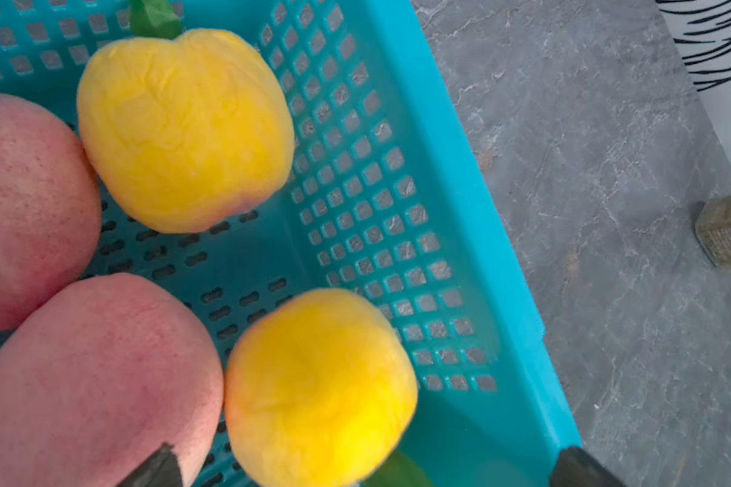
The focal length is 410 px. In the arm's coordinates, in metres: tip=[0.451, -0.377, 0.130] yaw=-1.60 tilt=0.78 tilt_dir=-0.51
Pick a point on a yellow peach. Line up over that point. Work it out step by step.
Yellow peach: pixel (321, 393)
Going straight down, the gripper lands at: (312, 427)
Error right in the picture ≈ 0.003 m
Error up in the picture ≈ 0.009 m
Picture right, in the arm's axes = (cos(yaw), sin(yaw)) = (cos(-1.60), sin(-1.60)) = (-0.029, -1.000)
Picture up, in the arm's axes = (-sin(yaw), cos(yaw)) = (1.000, -0.029)
Move = error right × picture right + error up × picture up = 0.003 × (-0.029, -1.000) + 0.009 × (1.000, -0.029) = (0.009, -0.003) m
Goal = tip + move = (0.451, -0.377) + (0.009, -0.003) = (0.460, -0.380) m
Length of the move = √(0.009² + (-0.003)²) = 0.009 m
Lined up before the move (within 0.02 m)? 0.009 < 0.02, so yes
